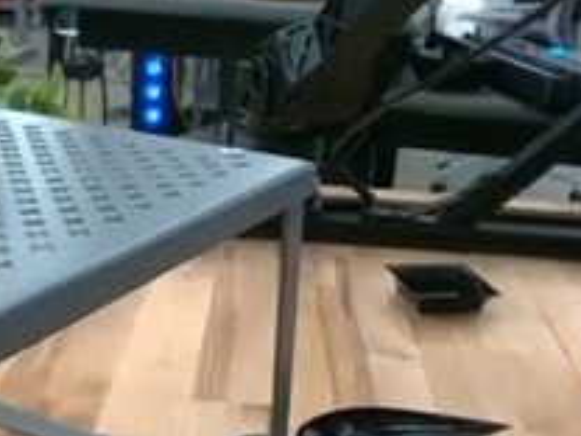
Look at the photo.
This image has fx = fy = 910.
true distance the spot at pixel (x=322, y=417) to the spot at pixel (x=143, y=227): 0.228 meters
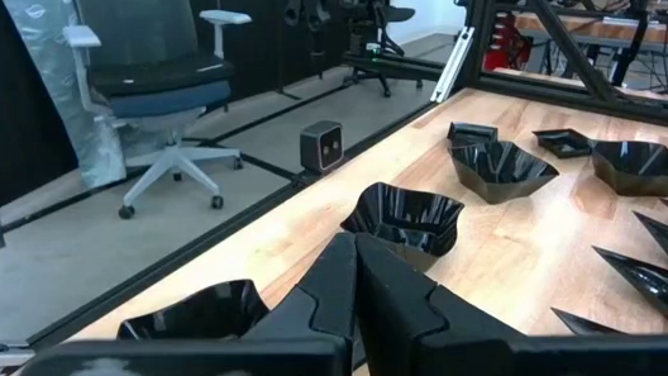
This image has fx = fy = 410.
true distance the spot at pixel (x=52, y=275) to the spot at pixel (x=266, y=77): 1.941 meters
